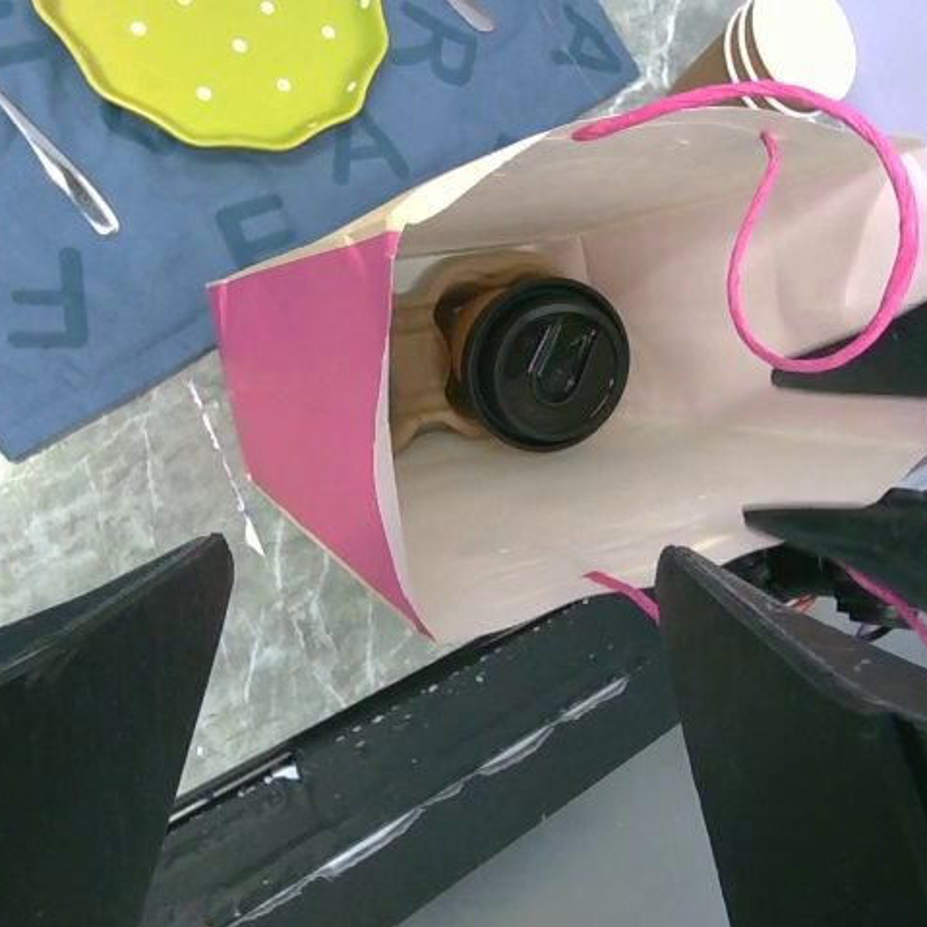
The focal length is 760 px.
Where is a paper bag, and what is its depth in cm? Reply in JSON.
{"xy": [626, 237], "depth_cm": 41.1}
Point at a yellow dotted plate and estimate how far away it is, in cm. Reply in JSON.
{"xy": [227, 72], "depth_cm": 43.9}
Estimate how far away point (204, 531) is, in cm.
42.5
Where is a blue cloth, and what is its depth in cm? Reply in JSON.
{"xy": [51, 320], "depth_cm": 39.5}
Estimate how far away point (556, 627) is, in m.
0.510
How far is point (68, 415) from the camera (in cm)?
39.5
